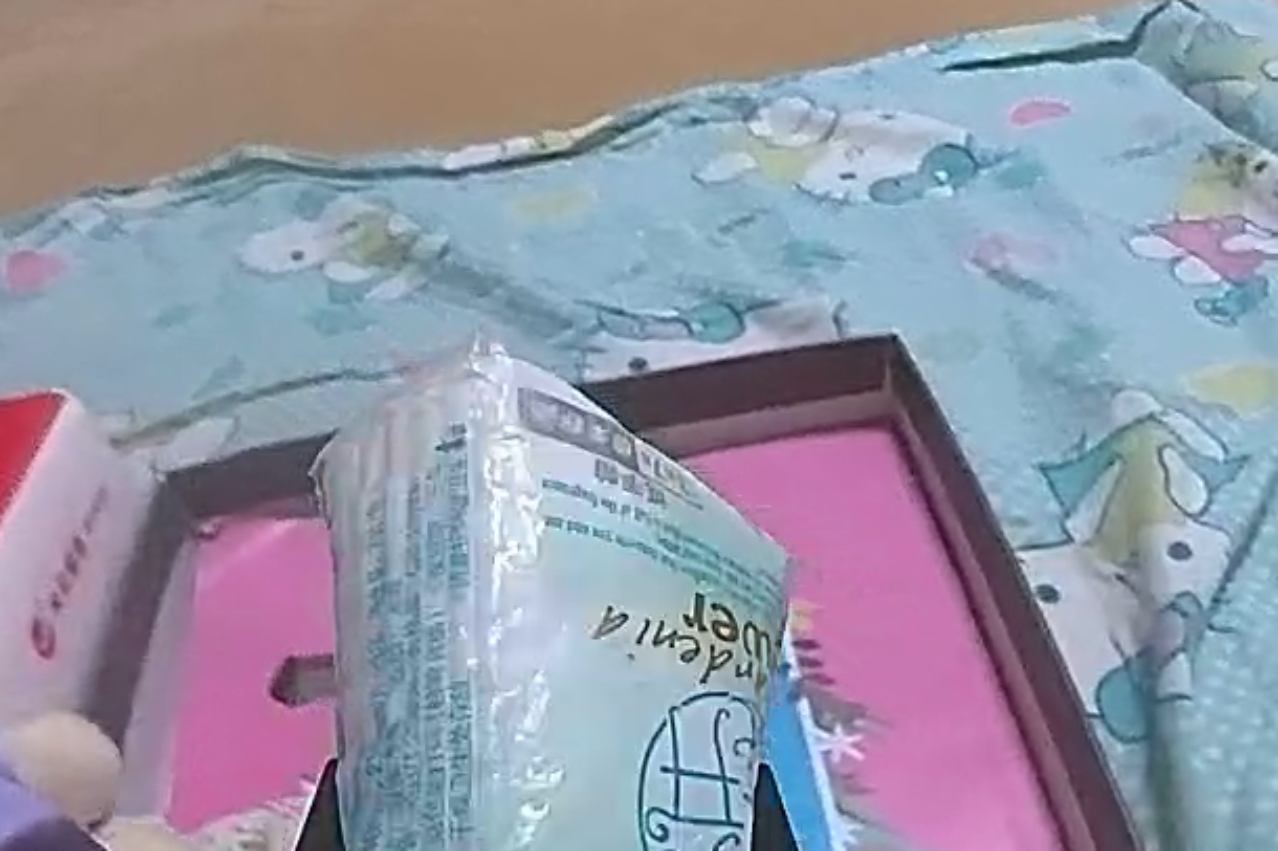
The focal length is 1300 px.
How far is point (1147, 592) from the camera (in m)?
0.290
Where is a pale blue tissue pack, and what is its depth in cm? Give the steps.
Pixel: (556, 615)
Edges: (345, 812), (751, 799)
Span in pixels = sqrt((751 - 345)**2 + (812 - 799)**2) = 406 px
Actual span ~ 3.2 cm
Distance from the camera = focal length * actual span / span in pixels = 1300 * 3.2 / 406 = 10.2 cm
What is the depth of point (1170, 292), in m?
0.405
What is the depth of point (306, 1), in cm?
89.1
